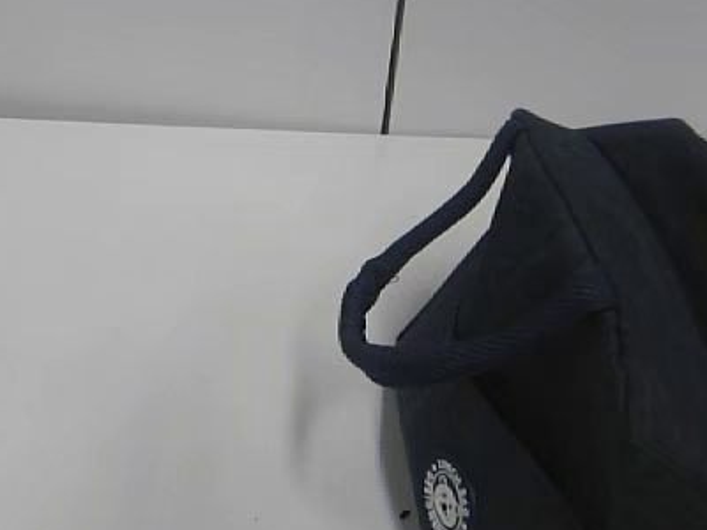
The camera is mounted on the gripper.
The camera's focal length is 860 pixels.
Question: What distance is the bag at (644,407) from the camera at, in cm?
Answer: 28.7 cm

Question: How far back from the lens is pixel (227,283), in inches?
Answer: 20.2 in

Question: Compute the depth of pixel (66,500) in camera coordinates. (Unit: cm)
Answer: 40.1 cm

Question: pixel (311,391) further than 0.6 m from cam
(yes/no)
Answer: no

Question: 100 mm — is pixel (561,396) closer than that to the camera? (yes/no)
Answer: no

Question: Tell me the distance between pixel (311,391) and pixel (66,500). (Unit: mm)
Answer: 135 mm

